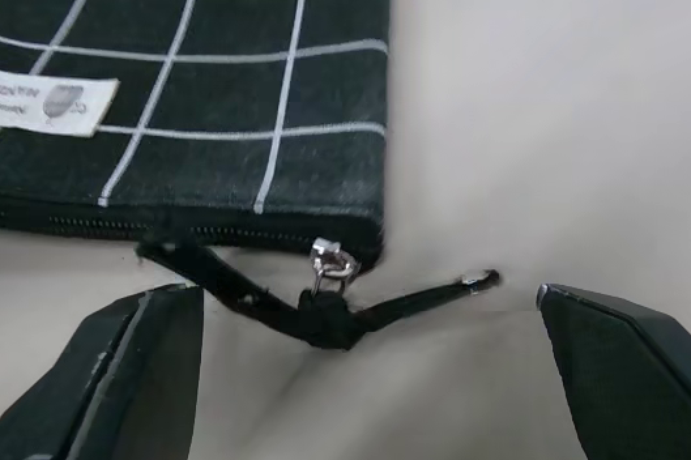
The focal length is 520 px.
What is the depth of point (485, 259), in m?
0.126
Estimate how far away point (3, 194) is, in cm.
13.2
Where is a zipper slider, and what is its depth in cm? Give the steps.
Location: (329, 263)
Endpoints: (312, 264), (359, 266)
Size in the image = sqrt((359 - 312)^2 + (266 - 264)^2) = 47 px
Actual size: about 1.1 cm
Depth = focal length * actual size / size in the image = 520 * 1.1 / 47 = 12.2 cm
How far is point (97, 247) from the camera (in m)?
0.139
